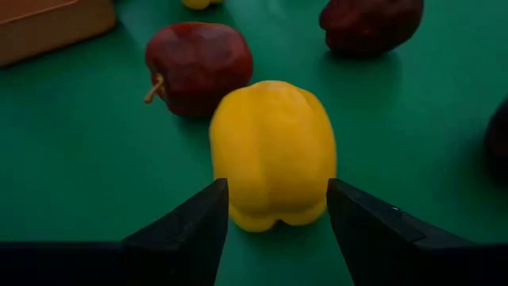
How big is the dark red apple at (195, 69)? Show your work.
True size ≈ 8.1 cm
Endpoints: (149, 69), (252, 69)
Size in pixels = 252 - 149 = 103 px
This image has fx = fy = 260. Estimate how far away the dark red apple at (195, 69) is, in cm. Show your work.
Distance from the camera = focal length × true size / size in pixels = 260 × 8.1 / 103 = 20.4 cm
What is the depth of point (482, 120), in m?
0.20
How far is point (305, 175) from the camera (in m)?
0.12
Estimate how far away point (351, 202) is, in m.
0.08
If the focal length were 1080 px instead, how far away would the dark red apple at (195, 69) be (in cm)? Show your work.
Distance from the camera = focal length × true size / size in pixels = 1080 × 8.1 / 103 = 84.9 cm
